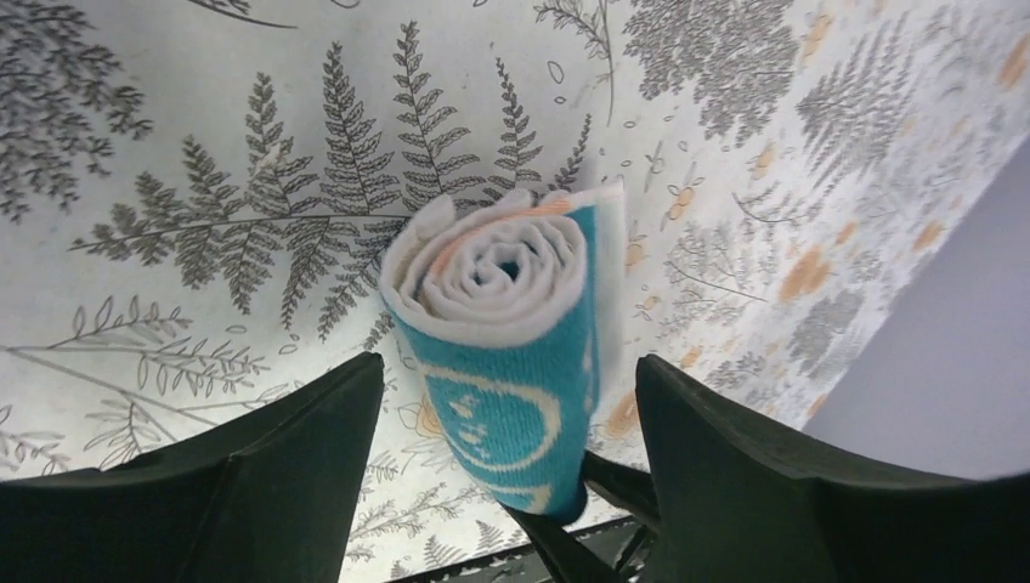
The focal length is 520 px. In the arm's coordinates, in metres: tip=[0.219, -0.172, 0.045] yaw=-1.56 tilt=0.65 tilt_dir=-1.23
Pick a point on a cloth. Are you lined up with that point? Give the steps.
Cloth: pixel (502, 278)
Going straight down, the gripper lands at: (508, 365)
Gap right in the picture ≈ 0.004 m
Gap up in the picture ≈ 0.025 m
Picture right, in the arm's axes = (cos(yaw), sin(yaw)) = (cos(-1.56), sin(-1.56)) = (0.011, -1.000)
Picture up, in the arm's axes = (-sin(yaw), cos(yaw)) = (1.000, 0.011)
Move = gap right × picture right + gap up × picture up = 0.004 × (0.011, -1.000) + 0.025 × (1.000, 0.011) = (0.025, -0.004) m
New position = tip + move = (0.219, -0.172) + (0.025, -0.004) = (0.244, -0.176) m
Length of the move = √(0.025² + (-0.004)²) = 0.025 m
Lined up (within 0.02 m)? 0.025 ≥ 0.02, so no
